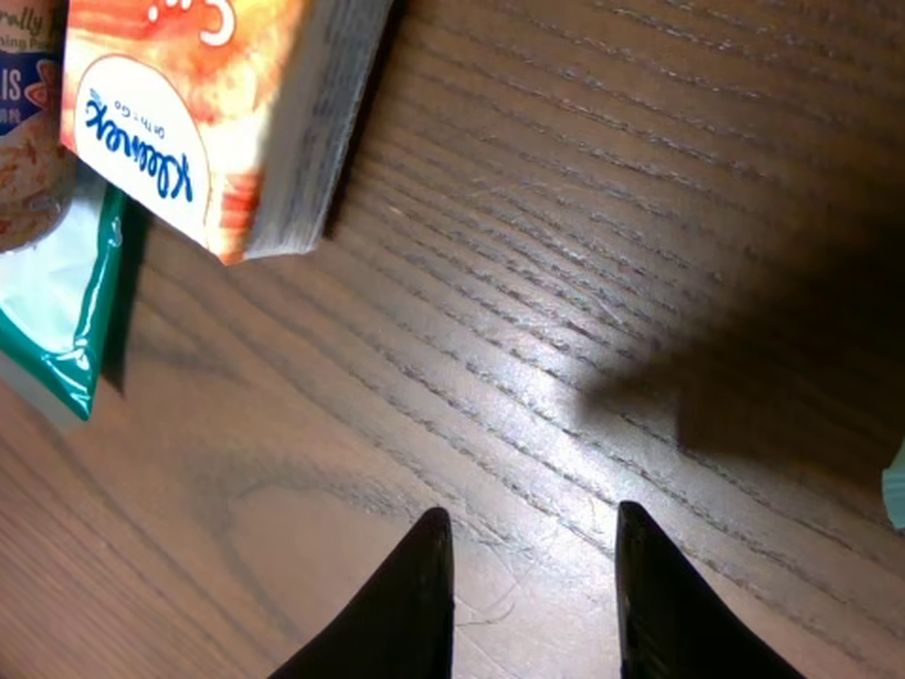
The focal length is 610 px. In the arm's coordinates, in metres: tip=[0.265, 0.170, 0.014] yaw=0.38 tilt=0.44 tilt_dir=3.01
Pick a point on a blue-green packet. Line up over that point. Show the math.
Blue-green packet: pixel (32, 295)
Spot straight below the gripper: (579, 484)
Gap right in the image ~ -0.146 m
Gap up in the image ~ 0.030 m
Image right, in the arm's axes = (cos(yaw), sin(yaw)) = (cos(0.38), sin(0.38)) = (0.929, 0.371)
Image up, in the arm's axes = (-sin(yaw), cos(yaw)) = (-0.371, 0.929)
Move = gap right * image right + gap up * image up = -0.146 * (0.929, 0.371) + 0.030 * (-0.371, 0.929) = (-0.147, -0.026) m
Goal = tip + move = (0.265, 0.170) + (-0.147, -0.026) = (0.118, 0.144) m
Length of the move = sqrt((-0.147)**2 + (-0.026)**2) = 0.149 m
Lined up before the move (within 0.02 m)? 0.149 >= 0.02, so no
